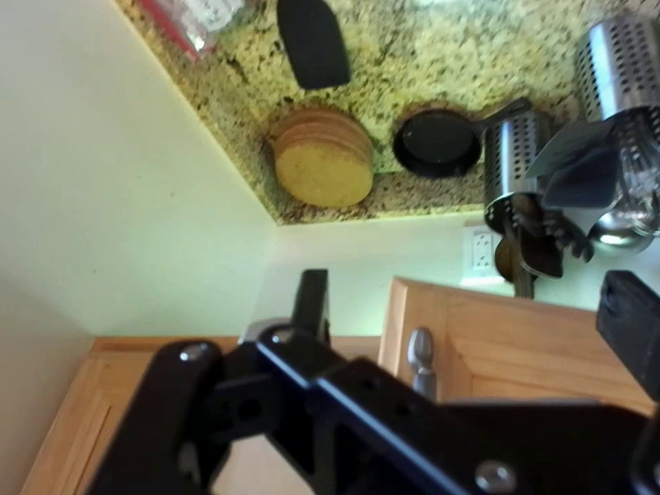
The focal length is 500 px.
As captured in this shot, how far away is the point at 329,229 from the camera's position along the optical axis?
1.018 m

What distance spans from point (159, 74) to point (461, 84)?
0.454 meters

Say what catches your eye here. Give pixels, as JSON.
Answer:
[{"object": "door", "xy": [533, 330]}]

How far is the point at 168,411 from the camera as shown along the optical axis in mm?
93

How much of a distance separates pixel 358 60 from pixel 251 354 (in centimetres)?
75.5

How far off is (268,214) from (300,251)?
0.098 metres

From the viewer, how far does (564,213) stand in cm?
64.9

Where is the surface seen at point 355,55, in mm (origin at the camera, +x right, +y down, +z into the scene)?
(40, -302, 792)

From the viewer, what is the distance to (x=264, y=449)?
44.9cm

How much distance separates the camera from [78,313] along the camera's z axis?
62.7cm

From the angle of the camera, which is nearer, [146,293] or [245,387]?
[245,387]

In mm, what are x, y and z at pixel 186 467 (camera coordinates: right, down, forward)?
(-23, 36, 84)

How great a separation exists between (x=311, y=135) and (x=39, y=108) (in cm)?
39.5

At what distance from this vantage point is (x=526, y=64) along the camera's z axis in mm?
746

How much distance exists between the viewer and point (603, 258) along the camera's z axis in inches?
29.85

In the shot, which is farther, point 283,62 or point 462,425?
point 283,62

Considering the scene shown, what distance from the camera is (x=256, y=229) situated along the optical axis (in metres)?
0.981

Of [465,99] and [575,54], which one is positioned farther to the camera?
[465,99]
